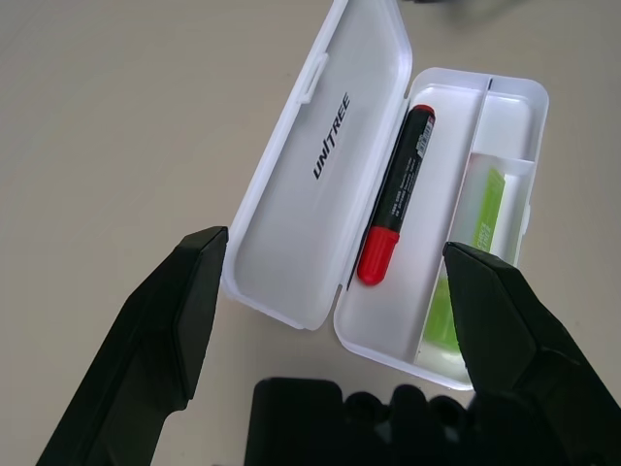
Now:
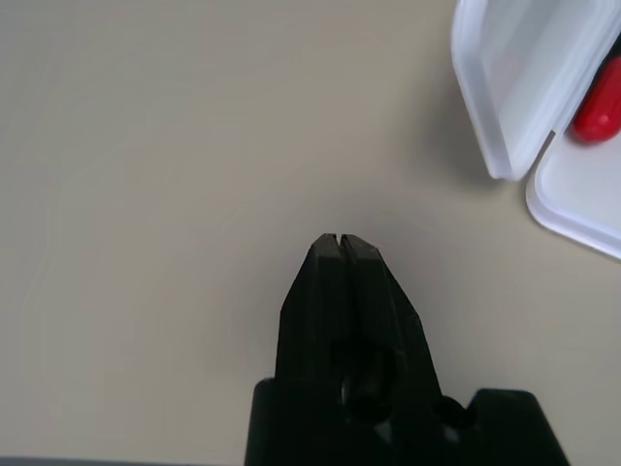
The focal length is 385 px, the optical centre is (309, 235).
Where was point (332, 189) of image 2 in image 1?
hidden
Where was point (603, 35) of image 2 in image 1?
[364, 212]
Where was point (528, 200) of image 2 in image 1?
[335, 331]
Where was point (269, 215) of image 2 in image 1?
hidden
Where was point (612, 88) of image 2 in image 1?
[372, 250]
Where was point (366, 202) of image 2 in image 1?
[225, 345]
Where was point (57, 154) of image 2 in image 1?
out of view
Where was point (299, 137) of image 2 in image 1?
hidden
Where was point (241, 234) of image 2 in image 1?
hidden
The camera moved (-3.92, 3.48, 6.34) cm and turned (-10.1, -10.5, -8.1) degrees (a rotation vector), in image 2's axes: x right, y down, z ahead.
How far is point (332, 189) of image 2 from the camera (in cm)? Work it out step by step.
In image 1: hidden, so can't triangulate
Depth by eye ~ 18.7 cm
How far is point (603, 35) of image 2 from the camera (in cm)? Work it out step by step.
In image 1: (364, 212)
Lens distortion: small
Corrected for the turn = (364, 212) rotated by (10.1, 10.5, 8.1) degrees = (449, 154)
Disparity in x = 449 - 603 = -154 px
Pixels from centre = 449 - 309 = 140 px
Depth = (focal length * move right - pixels from centre * move ahead) / disparity = (385 * (-3.92) - 140 * 6.34) / (-154) = (-1509.2 - 887.6) / (-154) = -2396.8 / (-154) = 15.6 cm
